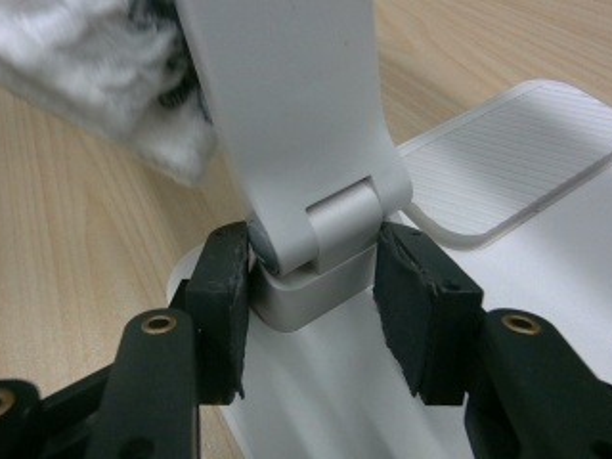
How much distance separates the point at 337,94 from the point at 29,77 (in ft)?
0.221

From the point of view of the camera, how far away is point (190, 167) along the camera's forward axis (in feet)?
0.348

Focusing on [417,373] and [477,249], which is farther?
[477,249]

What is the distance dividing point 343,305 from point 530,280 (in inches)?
2.01

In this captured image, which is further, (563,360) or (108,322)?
(108,322)

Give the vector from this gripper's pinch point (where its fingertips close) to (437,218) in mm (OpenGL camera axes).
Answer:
(37, 12, -10)

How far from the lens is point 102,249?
0.466ft

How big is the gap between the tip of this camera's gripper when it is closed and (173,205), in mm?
68

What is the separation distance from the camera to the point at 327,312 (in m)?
0.110

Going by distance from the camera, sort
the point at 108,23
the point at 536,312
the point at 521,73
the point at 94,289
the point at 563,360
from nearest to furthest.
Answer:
the point at 563,360
the point at 108,23
the point at 536,312
the point at 94,289
the point at 521,73

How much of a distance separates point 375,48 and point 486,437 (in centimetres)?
7.3

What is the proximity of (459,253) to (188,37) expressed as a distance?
90mm

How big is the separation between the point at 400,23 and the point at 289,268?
7.74 inches

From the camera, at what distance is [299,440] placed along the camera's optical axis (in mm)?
91

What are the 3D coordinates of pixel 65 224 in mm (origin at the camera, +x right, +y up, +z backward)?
(-90, 2, -149)

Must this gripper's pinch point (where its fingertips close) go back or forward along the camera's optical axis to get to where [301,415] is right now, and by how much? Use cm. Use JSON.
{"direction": "back", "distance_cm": 1.9}

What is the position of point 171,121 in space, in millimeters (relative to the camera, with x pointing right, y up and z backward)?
(-34, 27, -102)

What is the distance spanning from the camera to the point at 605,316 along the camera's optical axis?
0.110 metres

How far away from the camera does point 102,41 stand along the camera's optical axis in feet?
0.285

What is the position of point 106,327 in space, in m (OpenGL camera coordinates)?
(-0.061, -0.030, -0.123)

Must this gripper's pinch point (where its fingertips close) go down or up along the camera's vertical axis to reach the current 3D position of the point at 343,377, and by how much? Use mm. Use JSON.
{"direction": "down", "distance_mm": 27}

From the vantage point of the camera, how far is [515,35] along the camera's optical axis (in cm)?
22.7

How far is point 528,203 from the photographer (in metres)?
0.127

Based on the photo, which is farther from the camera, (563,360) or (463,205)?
(463,205)

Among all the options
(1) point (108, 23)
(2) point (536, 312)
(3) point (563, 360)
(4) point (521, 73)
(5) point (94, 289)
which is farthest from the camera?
(4) point (521, 73)

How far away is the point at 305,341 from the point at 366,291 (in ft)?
0.069

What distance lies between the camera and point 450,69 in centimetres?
20.7
